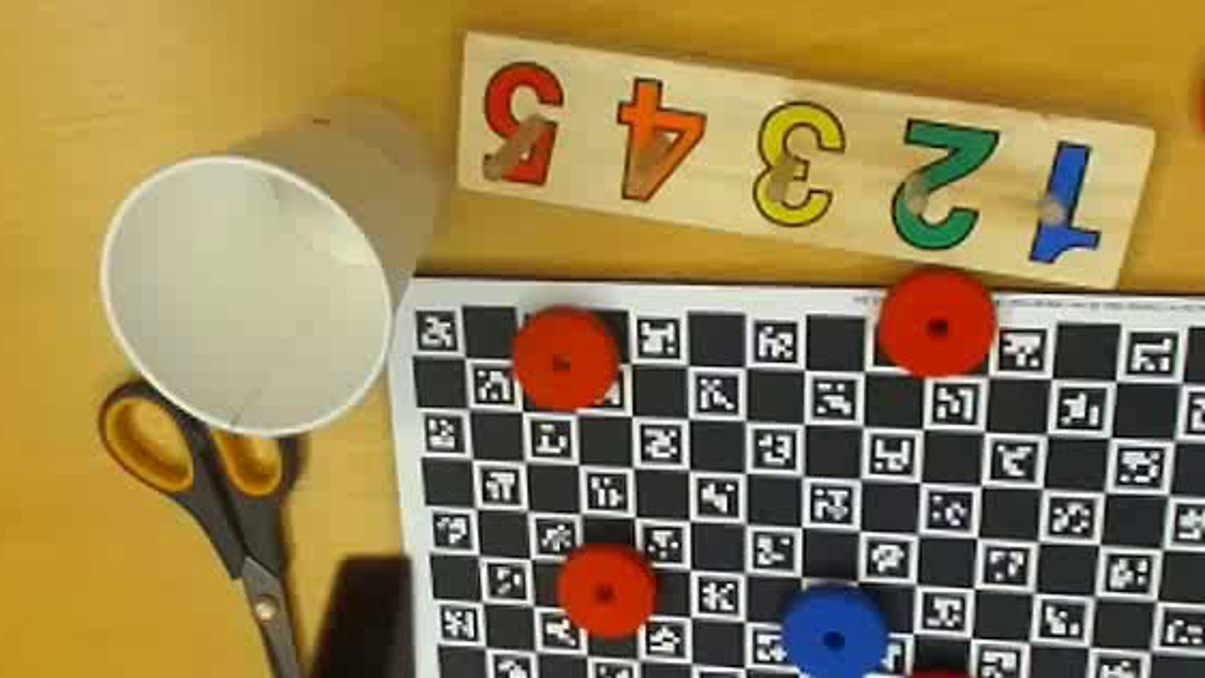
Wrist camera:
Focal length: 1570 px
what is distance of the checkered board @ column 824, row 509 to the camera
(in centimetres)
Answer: approximately 55.3 centimetres
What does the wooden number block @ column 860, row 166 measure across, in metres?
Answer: approximately 0.053 metres
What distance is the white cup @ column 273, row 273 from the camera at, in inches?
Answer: approximately 20.7 inches
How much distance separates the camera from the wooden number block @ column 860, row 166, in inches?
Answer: approximately 19.5 inches
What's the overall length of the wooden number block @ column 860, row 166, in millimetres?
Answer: approximately 216 millimetres
